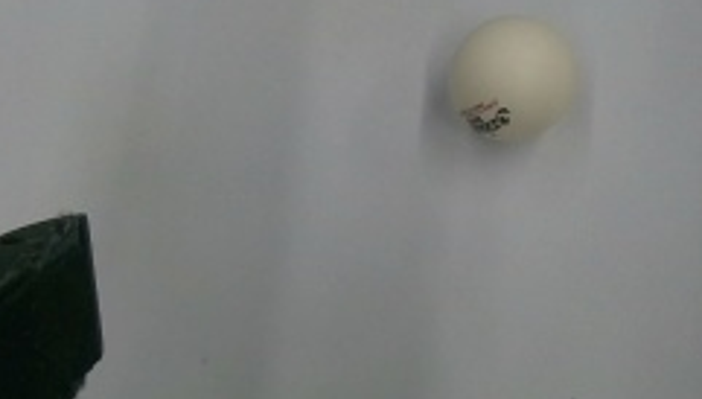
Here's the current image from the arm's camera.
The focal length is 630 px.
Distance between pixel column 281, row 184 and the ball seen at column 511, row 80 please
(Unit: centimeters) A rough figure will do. Somewhere around 9 centimeters.
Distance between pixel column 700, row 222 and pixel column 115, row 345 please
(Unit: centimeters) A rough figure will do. Somewhere around 21 centimeters.
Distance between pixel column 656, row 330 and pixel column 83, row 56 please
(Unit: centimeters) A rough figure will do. Somewhere around 24 centimeters.
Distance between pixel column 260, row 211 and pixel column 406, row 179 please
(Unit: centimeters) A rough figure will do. Somewhere around 6 centimeters.
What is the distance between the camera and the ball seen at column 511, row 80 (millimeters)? It's roughly 190 millimeters from the lens.
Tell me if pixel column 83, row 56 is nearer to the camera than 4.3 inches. no
